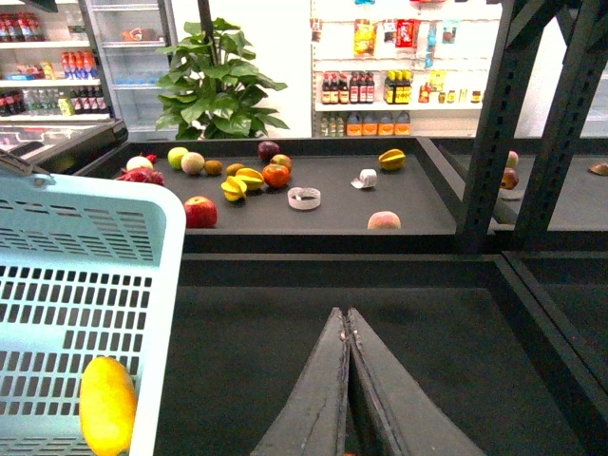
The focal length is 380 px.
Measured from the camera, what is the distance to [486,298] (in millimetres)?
757

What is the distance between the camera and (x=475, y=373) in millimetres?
625

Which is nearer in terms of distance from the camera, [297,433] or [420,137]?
[297,433]

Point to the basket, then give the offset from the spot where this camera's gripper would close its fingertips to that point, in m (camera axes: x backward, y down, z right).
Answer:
[161,284], offset (-0.224, 0.022, -0.131)

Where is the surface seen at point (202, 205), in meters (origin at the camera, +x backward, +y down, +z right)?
(-1.003, -0.071, -0.269)

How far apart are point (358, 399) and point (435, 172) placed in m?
1.179

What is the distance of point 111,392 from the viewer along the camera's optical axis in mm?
388

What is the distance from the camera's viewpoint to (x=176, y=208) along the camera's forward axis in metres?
0.354

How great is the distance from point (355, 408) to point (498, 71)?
673 mm

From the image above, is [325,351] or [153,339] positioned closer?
[325,351]

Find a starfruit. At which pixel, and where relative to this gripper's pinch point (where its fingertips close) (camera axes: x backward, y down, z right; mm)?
(390,159), offset (-1163, -268, 281)

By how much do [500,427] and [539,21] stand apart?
0.583 metres

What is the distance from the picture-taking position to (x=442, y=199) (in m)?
1.104

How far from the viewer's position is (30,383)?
45.3cm

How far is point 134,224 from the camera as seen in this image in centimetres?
39.1

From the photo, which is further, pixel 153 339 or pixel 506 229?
pixel 506 229

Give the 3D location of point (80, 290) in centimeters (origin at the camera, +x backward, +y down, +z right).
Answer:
(-49.1, 7.6, -29.3)

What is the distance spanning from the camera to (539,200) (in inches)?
29.25

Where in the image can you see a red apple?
(199, 211)

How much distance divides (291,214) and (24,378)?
28.66 inches
